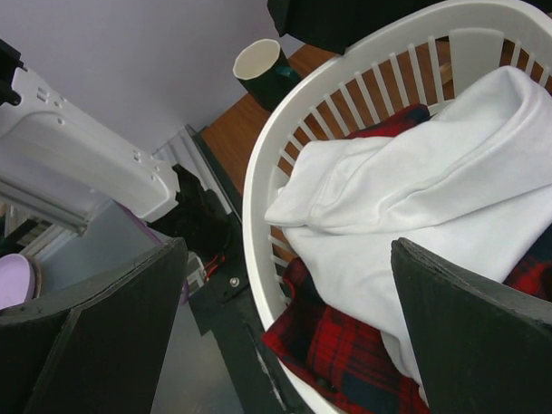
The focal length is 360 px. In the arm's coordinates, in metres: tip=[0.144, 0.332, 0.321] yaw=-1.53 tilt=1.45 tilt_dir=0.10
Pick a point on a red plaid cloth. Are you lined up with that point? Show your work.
Red plaid cloth: at (355, 360)
Spot straight below the gripper: (358, 309)
Gap right in the image ≈ -0.011 m
Gap up in the image ≈ -0.027 m
Image right, in the arm's axes = (cos(yaw), sin(yaw)) = (cos(-1.53), sin(-1.53)) = (0.041, -0.999)
Image up, in the arm's axes = (-sin(yaw), cos(yaw)) = (0.999, 0.041)
Move = gap right × image right + gap up × image up = -0.011 × (0.041, -0.999) + (-0.027) × (0.999, 0.041) = (-0.027, 0.010) m
Target = tip + move = (0.144, 0.332) + (-0.027, 0.010) = (0.117, 0.342) m
Distance to move = √((-0.027)² + 0.010²) = 0.029 m
Lined up (within 0.02 m)? 0.029 ≥ 0.02, so no
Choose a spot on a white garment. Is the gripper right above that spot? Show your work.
White garment: at (419, 187)
Spot straight below the gripper: (358, 309)
Gap right in the image ≈ 0.053 m
Gap up in the image ≈ 0.087 m
Image right, in the arm's axes = (cos(yaw), sin(yaw)) = (cos(-1.53), sin(-1.53)) = (0.041, -0.999)
Image up, in the arm's axes = (-sin(yaw), cos(yaw)) = (0.999, 0.041)
Move = gap right × image right + gap up × image up = 0.053 × (0.041, -0.999) + 0.087 × (0.999, 0.041) = (0.089, -0.049) m
Target = tip + move = (0.144, 0.332) + (0.089, -0.049) = (0.233, 0.283) m
Distance to move = √(0.089² + (-0.049)²) = 0.102 m
Lined up (within 0.02 m)? 0.102 ≥ 0.02, so no
